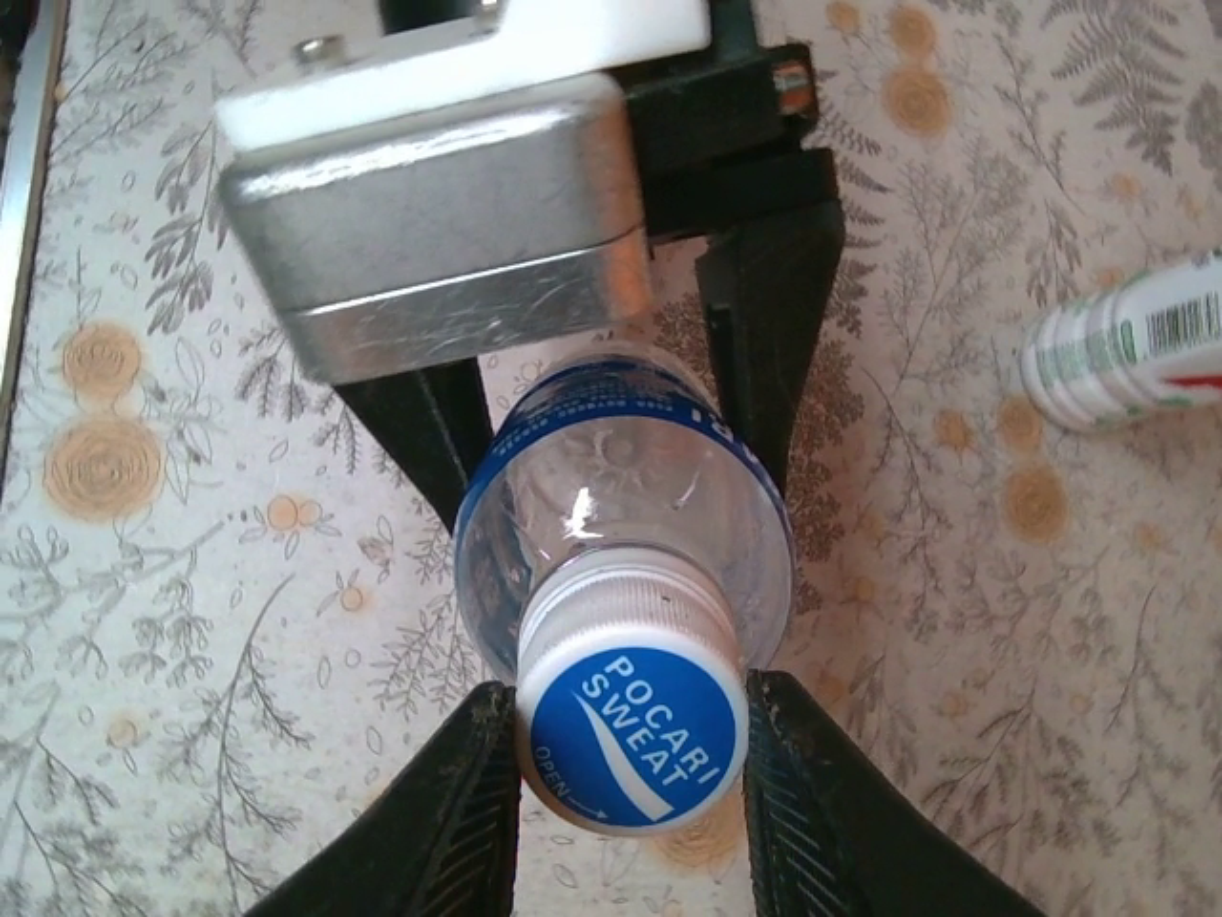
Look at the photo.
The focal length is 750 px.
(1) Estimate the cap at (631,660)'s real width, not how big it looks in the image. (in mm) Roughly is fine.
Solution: Roughly 26 millimeters.
